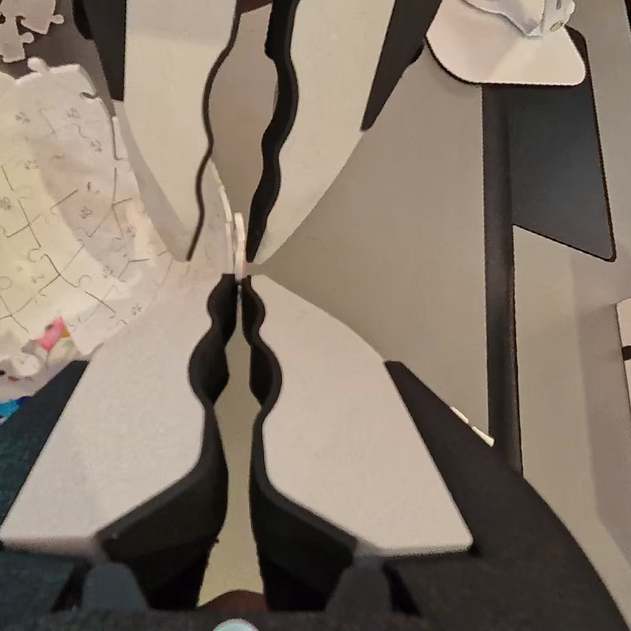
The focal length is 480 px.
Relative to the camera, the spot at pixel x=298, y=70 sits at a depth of 13.2 centimetres.
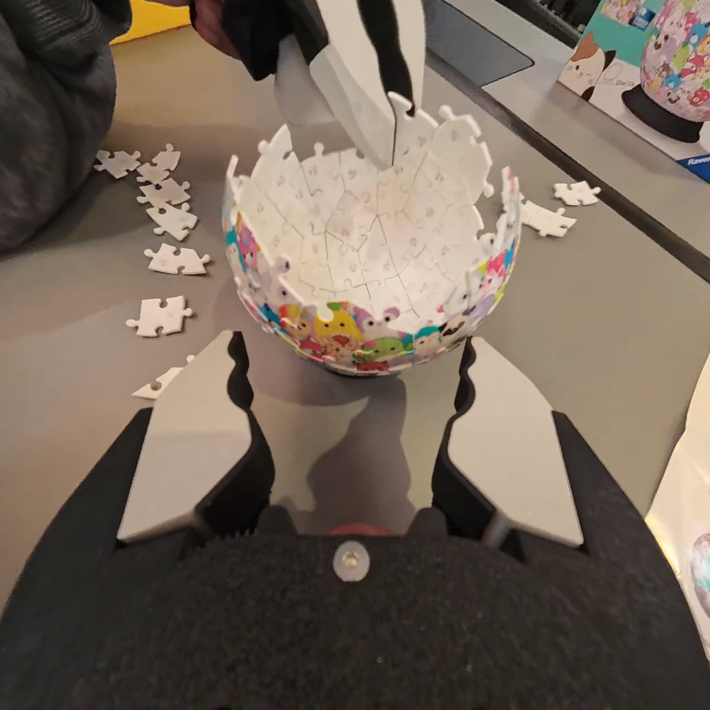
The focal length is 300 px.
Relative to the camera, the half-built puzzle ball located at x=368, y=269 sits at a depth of 18.1 centimetres.
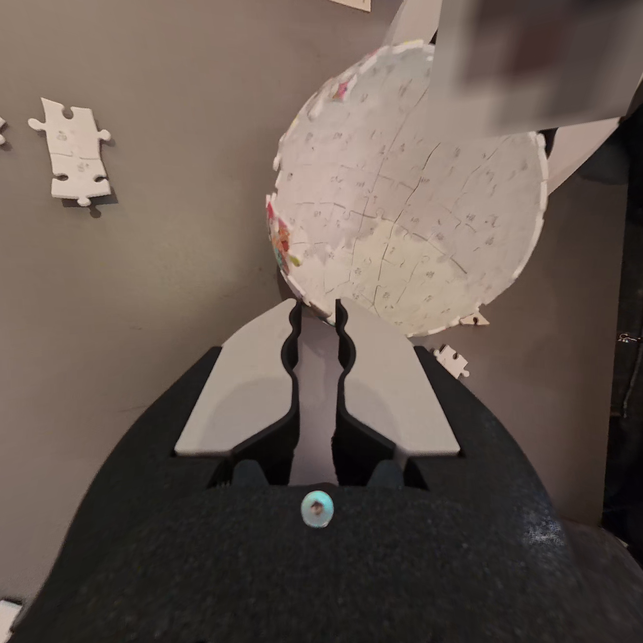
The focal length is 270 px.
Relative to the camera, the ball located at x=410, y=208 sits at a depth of 17.3 centimetres.
